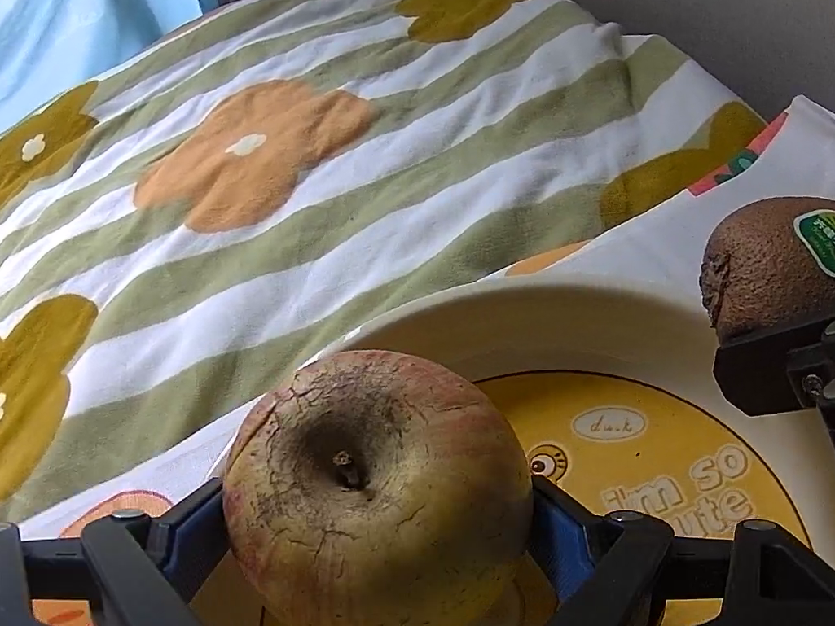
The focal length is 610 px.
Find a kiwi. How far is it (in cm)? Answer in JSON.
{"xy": [785, 273], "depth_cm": 11.0}
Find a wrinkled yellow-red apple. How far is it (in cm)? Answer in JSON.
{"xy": [377, 518], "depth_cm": 11.1}
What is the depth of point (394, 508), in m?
0.112
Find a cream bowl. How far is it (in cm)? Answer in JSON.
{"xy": [549, 307], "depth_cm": 18.1}
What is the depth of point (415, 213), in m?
0.534
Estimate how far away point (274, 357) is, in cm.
48.3
